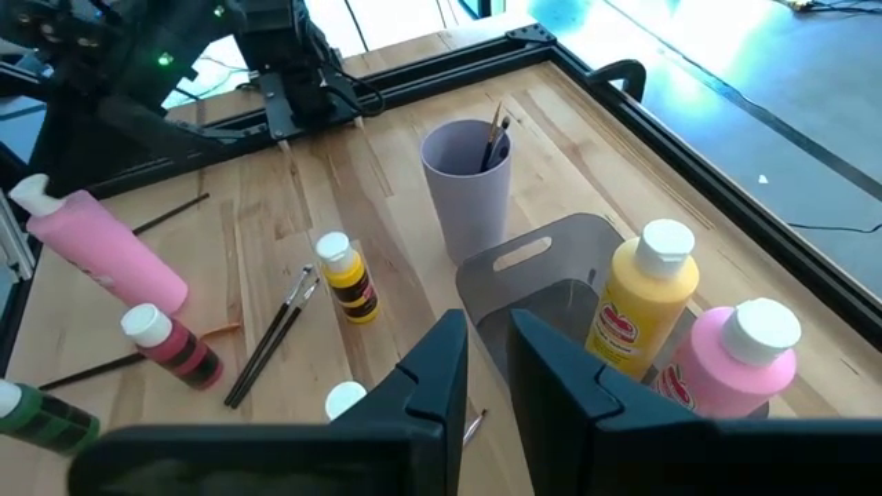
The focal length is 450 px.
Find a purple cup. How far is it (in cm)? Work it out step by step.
Pixel: (466, 186)
Edge pixels: (433, 199), (510, 177)
Apparent span = sqrt((510 - 433)**2 + (199 - 177)**2) = 80 px
Physical span ~ 6.6 cm
Distance from the camera = focal length * physical span / apparent span = 450 * 6.6 / 80 = 37.1 cm
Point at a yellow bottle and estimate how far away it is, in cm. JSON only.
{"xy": [645, 310], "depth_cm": 25.8}
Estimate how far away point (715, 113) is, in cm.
189.2
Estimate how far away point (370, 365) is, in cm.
39.1
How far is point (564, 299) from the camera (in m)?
0.413
